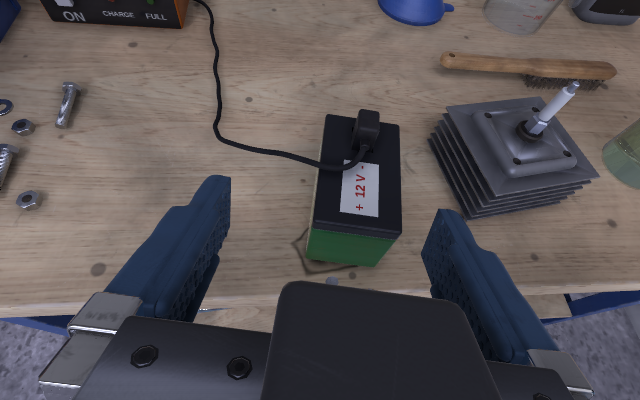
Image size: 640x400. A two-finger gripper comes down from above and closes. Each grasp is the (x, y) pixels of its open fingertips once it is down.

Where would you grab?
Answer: [[6, 131], [45, 127]]

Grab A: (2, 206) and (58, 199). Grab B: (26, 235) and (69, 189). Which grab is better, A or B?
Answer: A

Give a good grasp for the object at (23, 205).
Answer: [[11, 217], [50, 188]]

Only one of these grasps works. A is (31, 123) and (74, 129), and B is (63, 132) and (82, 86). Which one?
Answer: B

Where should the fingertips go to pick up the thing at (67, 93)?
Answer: [[53, 106], [83, 109]]

